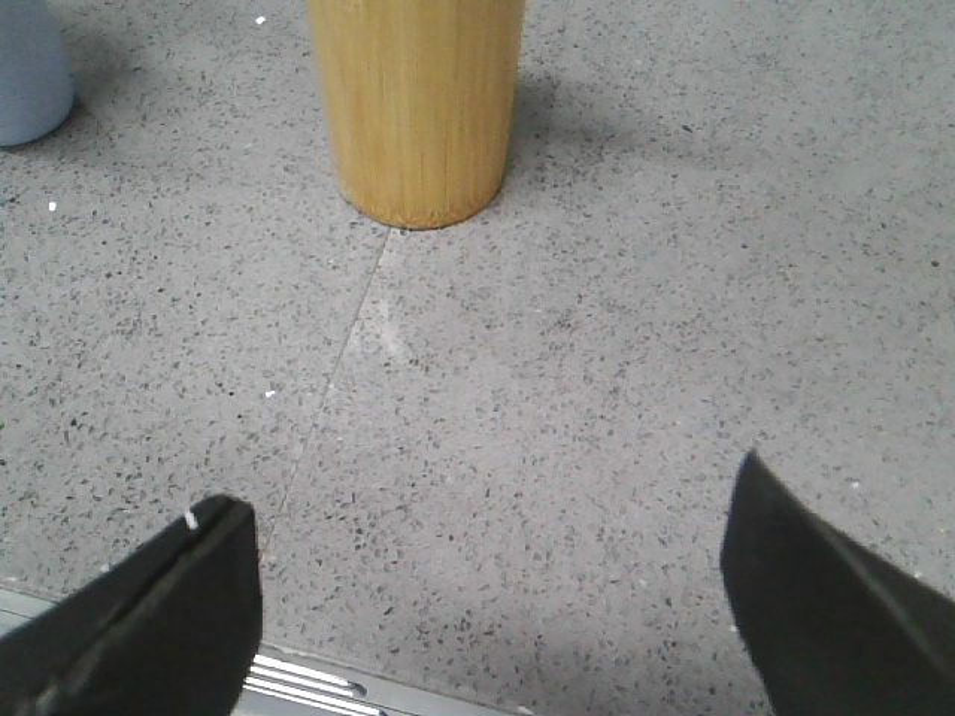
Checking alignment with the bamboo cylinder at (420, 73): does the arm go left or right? left
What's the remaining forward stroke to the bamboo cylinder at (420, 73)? 17.5 centimeters
